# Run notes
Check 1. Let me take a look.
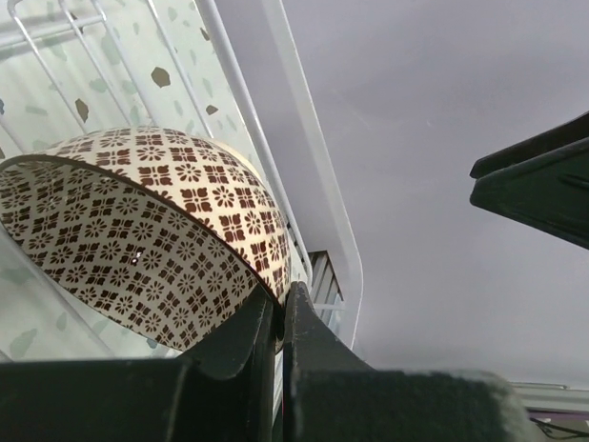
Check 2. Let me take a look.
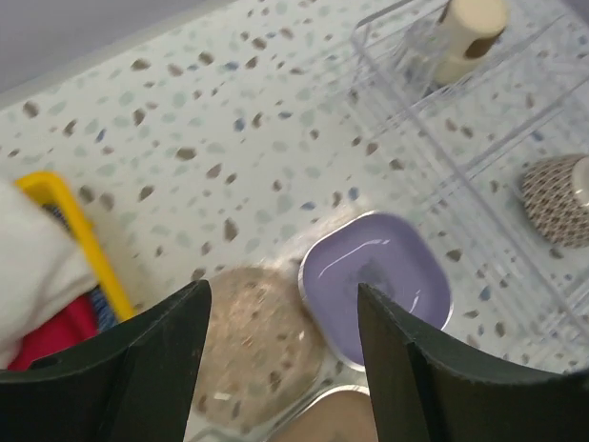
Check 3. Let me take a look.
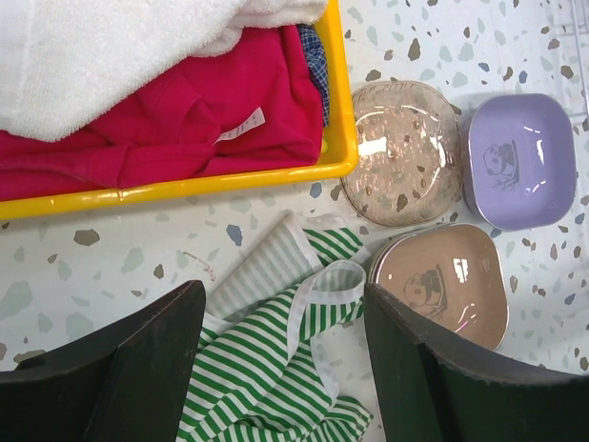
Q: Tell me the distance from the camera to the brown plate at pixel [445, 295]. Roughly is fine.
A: roughly 0.39 metres
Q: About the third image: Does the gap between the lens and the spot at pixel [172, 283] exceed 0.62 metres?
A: nope
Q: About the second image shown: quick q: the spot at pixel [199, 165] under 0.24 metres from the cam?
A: nope
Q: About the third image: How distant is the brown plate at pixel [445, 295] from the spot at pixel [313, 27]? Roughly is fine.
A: roughly 0.29 metres
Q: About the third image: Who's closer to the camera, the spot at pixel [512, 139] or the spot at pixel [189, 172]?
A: the spot at pixel [189, 172]
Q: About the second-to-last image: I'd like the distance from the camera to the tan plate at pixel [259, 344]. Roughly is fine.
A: roughly 0.38 metres
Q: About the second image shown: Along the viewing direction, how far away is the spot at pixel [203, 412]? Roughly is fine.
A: roughly 0.36 metres
